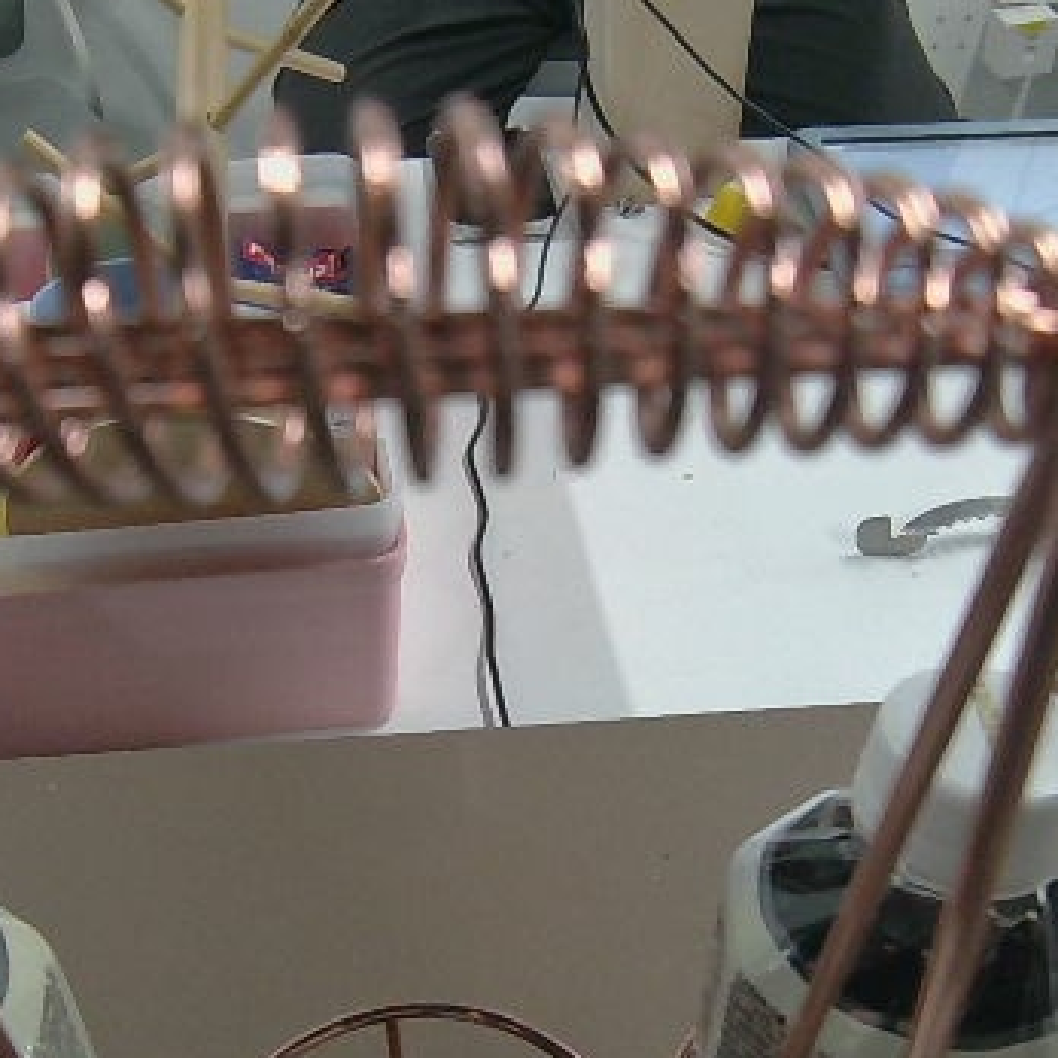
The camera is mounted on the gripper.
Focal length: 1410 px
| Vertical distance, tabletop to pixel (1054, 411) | 0.310 meters |
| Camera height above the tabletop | 0.358 meters |
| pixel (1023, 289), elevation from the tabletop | 0.316 meters |
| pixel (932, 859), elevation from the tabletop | 0.206 meters |
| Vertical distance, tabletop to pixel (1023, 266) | 0.317 meters |
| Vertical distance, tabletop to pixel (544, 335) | 0.316 meters |
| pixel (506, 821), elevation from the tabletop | 0.000 meters |
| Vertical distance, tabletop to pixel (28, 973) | 0.175 meters |
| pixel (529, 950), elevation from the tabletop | 0.000 meters |
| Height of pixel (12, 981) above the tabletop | 0.177 meters |
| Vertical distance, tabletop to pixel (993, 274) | 0.318 meters |
